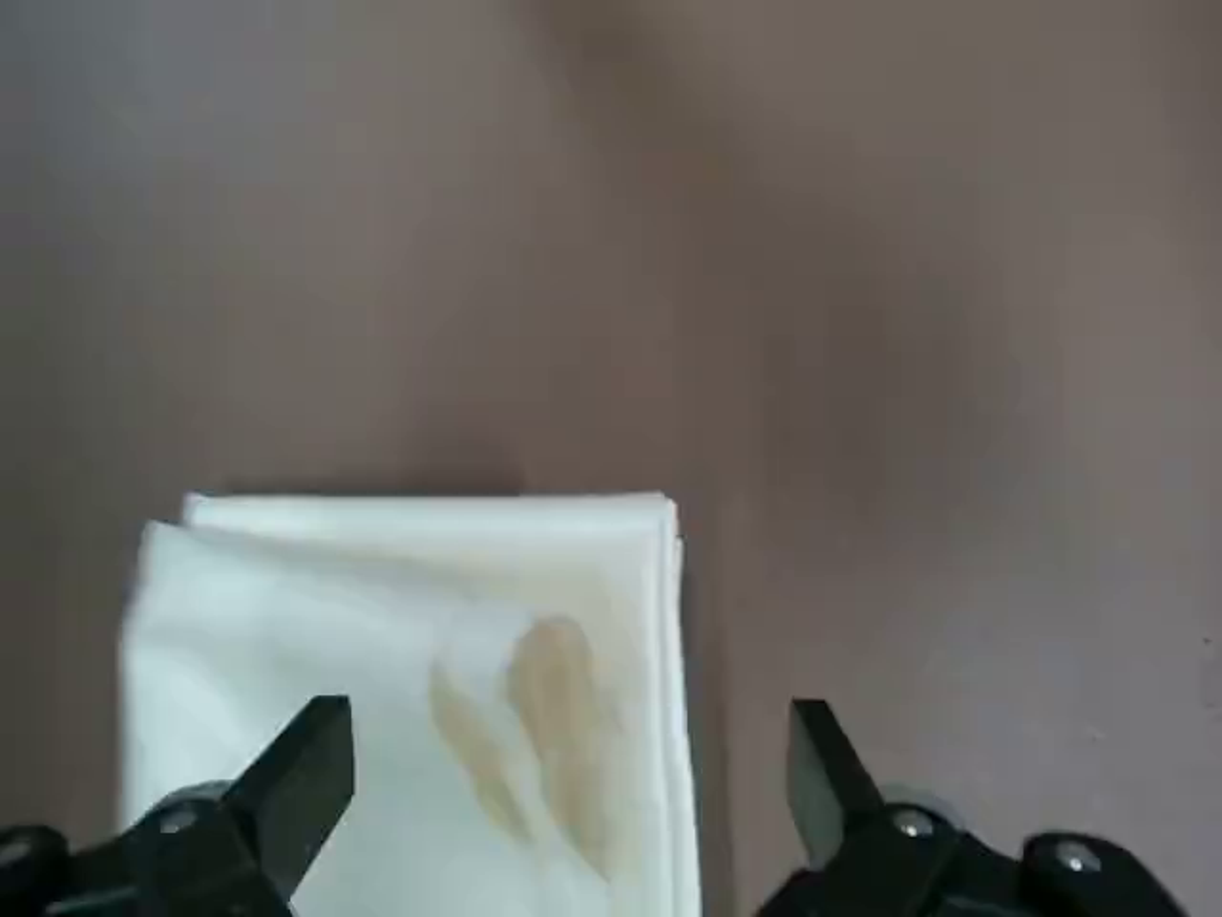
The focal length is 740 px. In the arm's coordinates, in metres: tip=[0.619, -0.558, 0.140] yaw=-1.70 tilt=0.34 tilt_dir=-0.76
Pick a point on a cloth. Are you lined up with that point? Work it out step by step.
Cloth: at (499, 635)
Spot straight below the gripper: (529, 650)
Offset right in the image ≈ -0.012 m
Offset up in the image ≈ 0.006 m
Image right, in the arm's axes = (cos(yaw), sin(yaw)) = (cos(-1.70), sin(-1.70)) = (-0.129, -0.992)
Image up, in the arm's axes = (-sin(yaw), cos(yaw)) = (0.992, -0.129)
Move = offset right × image right + offset up × image up = -0.012 × (-0.129, -0.992) + 0.006 × (0.992, -0.129) = (0.007, 0.011) m
Target = tip + move = (0.619, -0.558) + (0.007, 0.011) = (0.626, -0.547) m
Length of the move = √(0.007² + 0.011²) = 0.013 m
Lined up (within 0.02 m)? 0.013 < 0.02, so yes
